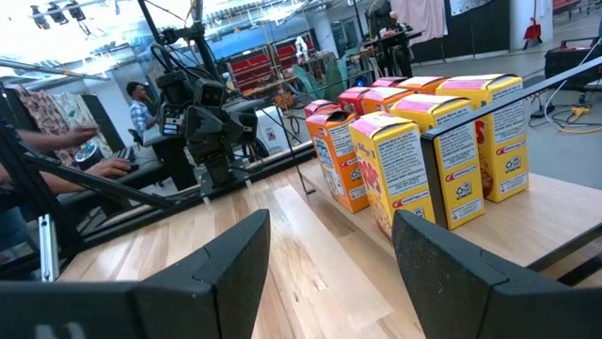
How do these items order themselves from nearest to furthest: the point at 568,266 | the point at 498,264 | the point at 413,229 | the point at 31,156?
the point at 498,264
the point at 413,229
the point at 568,266
the point at 31,156

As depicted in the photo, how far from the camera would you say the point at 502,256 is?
25.5cm

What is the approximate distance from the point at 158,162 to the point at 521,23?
16.207 ft

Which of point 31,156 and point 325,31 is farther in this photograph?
point 325,31

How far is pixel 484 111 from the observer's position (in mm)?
270

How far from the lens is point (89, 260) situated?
0.589 meters

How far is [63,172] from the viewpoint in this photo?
63.1 cm

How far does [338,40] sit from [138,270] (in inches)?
177.82

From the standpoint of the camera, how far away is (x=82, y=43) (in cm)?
405.9

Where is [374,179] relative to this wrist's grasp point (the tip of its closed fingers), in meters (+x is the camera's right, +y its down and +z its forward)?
(0.057, -0.011, 0.179)

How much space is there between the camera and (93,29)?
406.2 centimetres

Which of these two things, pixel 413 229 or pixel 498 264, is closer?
pixel 498 264

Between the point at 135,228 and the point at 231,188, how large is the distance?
0.231 metres

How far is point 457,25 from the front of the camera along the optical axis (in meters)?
4.316

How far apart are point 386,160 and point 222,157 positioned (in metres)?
0.520

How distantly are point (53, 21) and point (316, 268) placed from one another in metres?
5.092

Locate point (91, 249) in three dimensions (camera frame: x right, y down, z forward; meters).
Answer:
(-0.459, 0.169, 0.661)

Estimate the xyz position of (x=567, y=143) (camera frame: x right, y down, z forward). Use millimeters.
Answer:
(1931, -201, 2206)

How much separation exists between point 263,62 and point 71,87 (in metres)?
2.669

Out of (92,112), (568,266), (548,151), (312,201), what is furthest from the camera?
(92,112)

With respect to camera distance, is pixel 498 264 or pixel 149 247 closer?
pixel 498 264

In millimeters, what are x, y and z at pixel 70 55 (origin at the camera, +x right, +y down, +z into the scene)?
(-3103, -1550, 4046)

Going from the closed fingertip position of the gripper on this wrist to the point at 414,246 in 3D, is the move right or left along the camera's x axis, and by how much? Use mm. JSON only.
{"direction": "right", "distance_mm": 22}

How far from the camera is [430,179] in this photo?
278 mm

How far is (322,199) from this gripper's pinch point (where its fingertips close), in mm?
410

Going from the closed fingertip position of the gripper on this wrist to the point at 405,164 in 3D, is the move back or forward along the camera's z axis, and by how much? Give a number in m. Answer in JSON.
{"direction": "forward", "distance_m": 0.157}

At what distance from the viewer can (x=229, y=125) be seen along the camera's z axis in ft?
2.007
